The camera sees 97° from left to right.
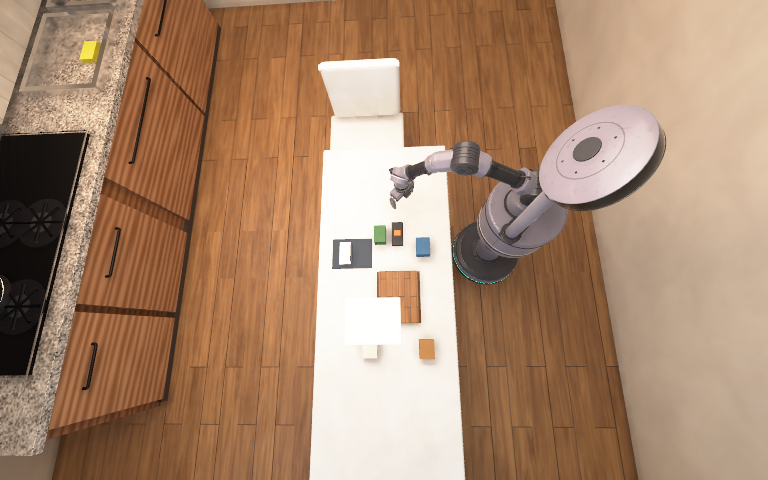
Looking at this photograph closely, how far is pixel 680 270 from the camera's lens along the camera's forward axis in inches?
68.55

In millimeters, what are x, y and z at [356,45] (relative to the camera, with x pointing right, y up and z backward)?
(-247, 1745, -3080)

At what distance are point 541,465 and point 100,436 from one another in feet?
9.659

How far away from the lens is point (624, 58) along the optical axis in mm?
2137

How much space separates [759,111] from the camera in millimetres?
1339

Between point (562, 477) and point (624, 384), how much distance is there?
0.705 meters

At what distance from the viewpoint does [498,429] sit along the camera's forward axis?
2218 millimetres

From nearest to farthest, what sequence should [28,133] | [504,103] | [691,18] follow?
[691,18], [28,133], [504,103]

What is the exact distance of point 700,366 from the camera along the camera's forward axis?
1636mm

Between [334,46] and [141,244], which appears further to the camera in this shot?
[334,46]

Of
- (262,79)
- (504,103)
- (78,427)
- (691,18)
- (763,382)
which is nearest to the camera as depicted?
(763,382)

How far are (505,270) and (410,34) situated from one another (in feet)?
7.473

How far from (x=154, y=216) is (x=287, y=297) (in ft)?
3.467

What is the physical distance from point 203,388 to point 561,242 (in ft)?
9.038

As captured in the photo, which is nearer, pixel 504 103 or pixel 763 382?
pixel 763 382

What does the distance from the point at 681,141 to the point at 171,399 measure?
11.293 feet

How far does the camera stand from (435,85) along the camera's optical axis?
2.919 metres

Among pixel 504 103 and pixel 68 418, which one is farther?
pixel 504 103

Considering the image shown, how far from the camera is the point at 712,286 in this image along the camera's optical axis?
156.2cm

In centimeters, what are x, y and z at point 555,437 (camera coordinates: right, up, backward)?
(109.2, -125.8, -218.6)

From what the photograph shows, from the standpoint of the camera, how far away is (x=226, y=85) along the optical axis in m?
3.056

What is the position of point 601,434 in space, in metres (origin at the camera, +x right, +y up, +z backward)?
(1.377, -1.232, -2.174)

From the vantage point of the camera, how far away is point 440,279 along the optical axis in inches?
68.86
